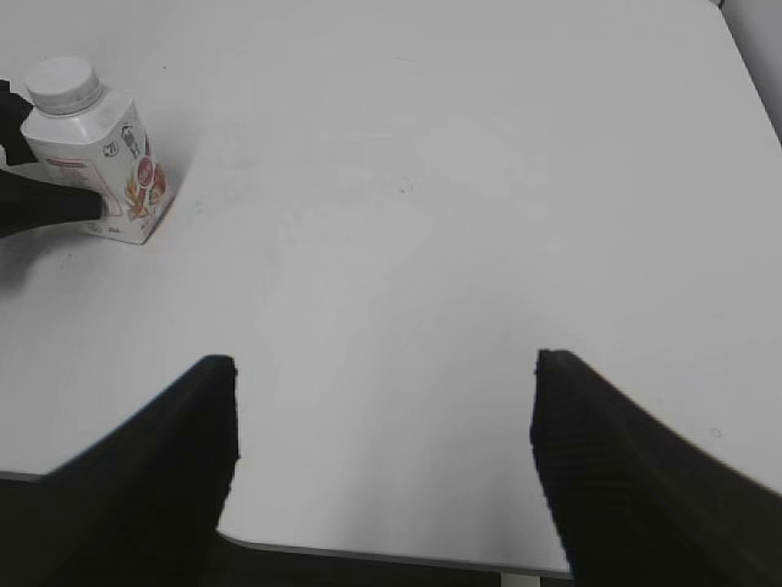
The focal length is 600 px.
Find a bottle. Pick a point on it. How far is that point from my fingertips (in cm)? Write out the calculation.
Where the fingertips would meet: pixel (388, 397), depth ~ 12.1 cm
Bottle: pixel (108, 165), depth ~ 39.0 cm
Ahead = object depth - fingertip depth = 39.0 - 12.1 = 26.9 cm
Right of the fingertips ~ -18.3 cm
Down from the fingertips ~ -9.4 cm
Distance = sqrt(ahead**2 + right**2 + down**2) = sqrt(26.9**2 + (-18.3)**2 + (-9.4)**2) = 33.9 cm
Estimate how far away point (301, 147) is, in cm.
51.1
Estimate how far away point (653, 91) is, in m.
0.568
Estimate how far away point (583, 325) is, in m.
0.412
